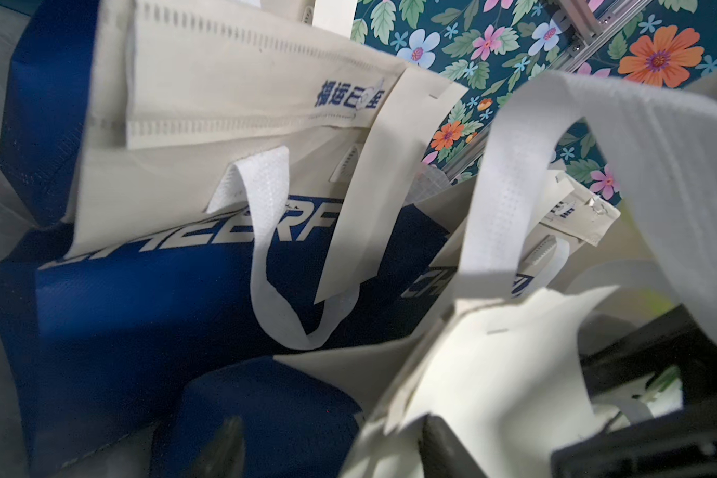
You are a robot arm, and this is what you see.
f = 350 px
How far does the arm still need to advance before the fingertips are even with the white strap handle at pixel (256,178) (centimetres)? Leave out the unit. 6.4
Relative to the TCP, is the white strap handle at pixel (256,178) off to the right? no
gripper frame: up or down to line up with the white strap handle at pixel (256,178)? up
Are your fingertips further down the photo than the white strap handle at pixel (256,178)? yes
